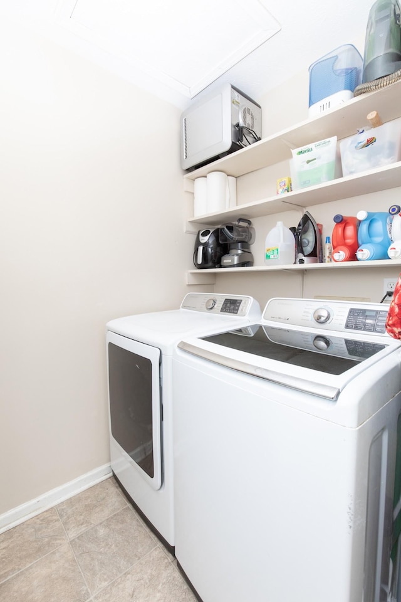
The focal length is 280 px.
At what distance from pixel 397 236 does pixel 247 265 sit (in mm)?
990

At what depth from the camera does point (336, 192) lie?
5.08ft

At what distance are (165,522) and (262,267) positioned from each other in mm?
1436

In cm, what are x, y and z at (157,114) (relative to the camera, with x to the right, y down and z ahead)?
(-31, -136, 203)

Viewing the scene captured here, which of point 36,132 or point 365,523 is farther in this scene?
point 36,132

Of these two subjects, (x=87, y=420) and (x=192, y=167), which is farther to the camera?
(x=192, y=167)

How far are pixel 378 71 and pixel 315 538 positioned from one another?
1.72m

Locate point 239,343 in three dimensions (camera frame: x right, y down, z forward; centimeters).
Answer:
(16, 18, 114)

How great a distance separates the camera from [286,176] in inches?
77.5

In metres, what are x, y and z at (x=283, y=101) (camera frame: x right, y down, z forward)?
(0.57, -1.37, 1.92)

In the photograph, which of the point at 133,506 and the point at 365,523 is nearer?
the point at 365,523

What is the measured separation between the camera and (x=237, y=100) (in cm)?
188

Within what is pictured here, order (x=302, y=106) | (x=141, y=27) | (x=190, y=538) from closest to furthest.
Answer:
(x=190, y=538)
(x=141, y=27)
(x=302, y=106)

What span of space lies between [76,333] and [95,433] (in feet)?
2.19

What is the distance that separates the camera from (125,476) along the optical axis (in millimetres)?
1610

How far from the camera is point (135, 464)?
1.46 m

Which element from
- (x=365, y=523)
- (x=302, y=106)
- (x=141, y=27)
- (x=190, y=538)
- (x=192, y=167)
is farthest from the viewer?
(x=192, y=167)

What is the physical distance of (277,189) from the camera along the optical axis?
1789mm

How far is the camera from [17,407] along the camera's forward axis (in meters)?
1.52

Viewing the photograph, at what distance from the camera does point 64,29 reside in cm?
149

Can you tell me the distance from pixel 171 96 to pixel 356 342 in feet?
6.76

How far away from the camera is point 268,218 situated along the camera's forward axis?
2070 millimetres

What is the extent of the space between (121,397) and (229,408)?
0.91 meters
